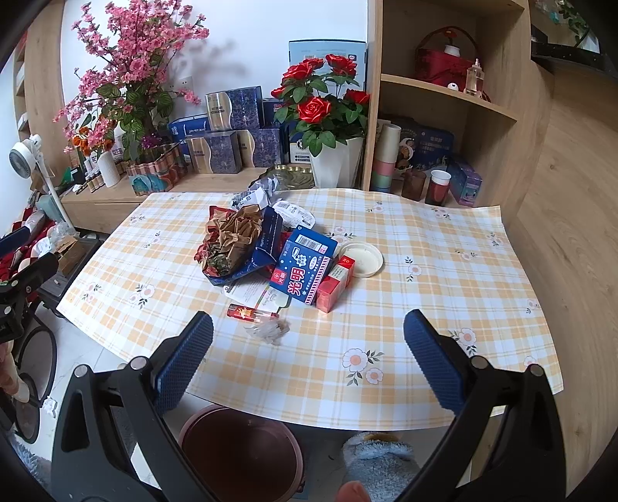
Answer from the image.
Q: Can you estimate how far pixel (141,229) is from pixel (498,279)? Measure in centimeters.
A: About 96.1 cm
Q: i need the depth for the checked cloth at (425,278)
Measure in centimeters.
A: About 44.2 cm
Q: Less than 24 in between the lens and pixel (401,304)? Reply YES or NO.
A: YES
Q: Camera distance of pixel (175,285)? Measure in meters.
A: About 0.432 m
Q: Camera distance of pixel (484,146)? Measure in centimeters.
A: About 59.1 cm
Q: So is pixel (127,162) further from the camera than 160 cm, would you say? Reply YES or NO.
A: NO
